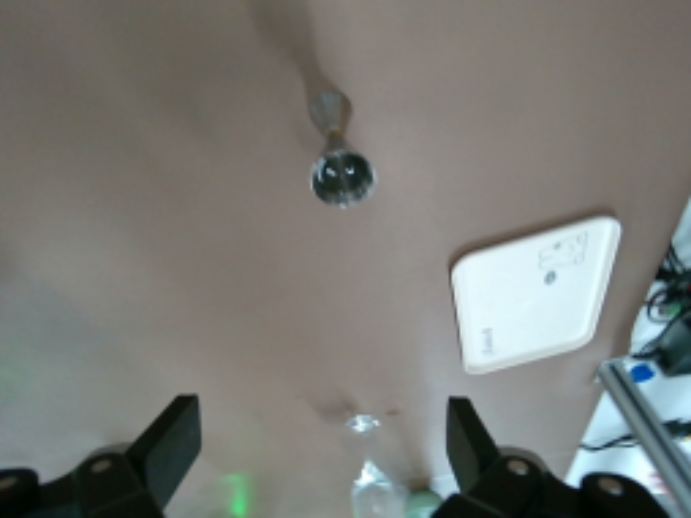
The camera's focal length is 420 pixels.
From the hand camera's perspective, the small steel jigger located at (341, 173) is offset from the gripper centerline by 11.6 cm up.
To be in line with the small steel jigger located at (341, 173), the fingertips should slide 0.5 cm to the right.
